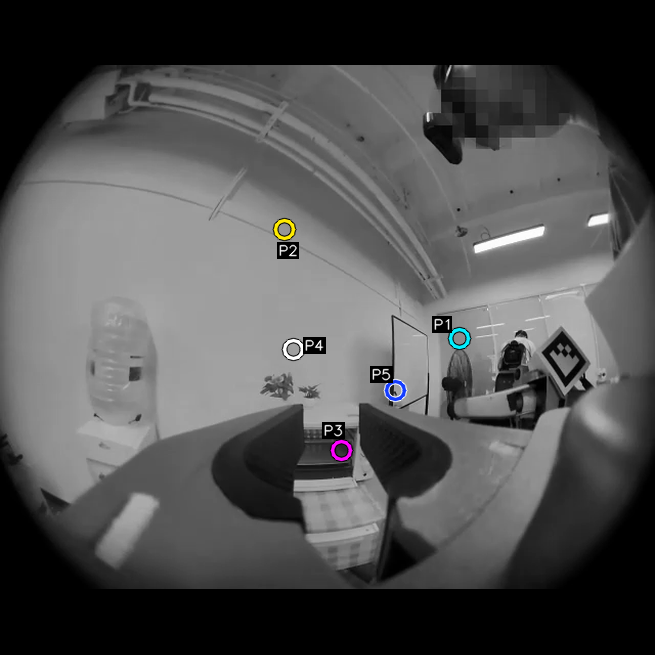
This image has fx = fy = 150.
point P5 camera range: 1258 mm
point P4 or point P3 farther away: point P4
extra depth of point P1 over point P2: 1383 mm
